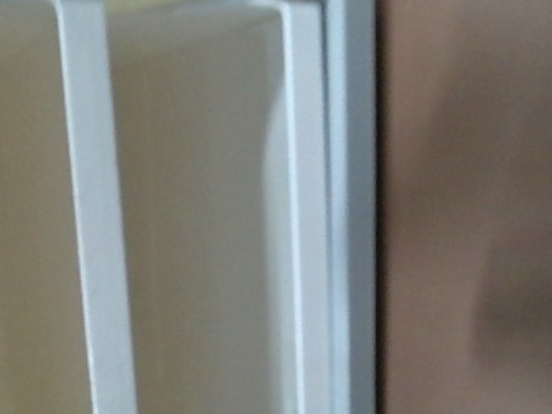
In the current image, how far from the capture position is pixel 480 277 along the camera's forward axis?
17.4cm

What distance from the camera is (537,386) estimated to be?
161 mm

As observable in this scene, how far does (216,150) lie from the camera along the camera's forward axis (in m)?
0.25

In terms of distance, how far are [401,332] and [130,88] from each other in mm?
211

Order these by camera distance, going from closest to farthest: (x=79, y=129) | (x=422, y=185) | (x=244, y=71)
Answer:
1. (x=79, y=129)
2. (x=422, y=185)
3. (x=244, y=71)

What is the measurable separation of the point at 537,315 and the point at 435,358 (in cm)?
4.1

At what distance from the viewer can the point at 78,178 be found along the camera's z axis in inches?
6.26

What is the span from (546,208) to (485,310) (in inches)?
1.34

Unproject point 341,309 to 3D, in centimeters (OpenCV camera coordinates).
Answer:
(2.1, 3.2, 20.3)

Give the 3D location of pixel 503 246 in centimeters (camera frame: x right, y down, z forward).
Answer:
(5.8, 1.0, 16.7)

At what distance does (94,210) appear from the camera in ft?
0.53

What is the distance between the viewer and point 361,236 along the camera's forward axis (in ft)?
0.67

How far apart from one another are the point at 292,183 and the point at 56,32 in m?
0.08

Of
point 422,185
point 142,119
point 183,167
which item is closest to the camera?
point 422,185

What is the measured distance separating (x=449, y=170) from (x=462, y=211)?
0.48 inches

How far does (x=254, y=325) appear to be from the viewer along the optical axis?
24.1 cm

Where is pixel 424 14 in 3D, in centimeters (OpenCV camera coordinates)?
(4.1, -5.4, 18.5)

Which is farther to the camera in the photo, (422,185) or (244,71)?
(244,71)

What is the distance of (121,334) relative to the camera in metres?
0.17

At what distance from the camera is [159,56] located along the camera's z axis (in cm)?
30.3

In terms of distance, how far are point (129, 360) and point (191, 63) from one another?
141mm

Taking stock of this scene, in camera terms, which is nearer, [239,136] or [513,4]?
[513,4]

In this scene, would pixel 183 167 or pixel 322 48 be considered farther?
pixel 183 167
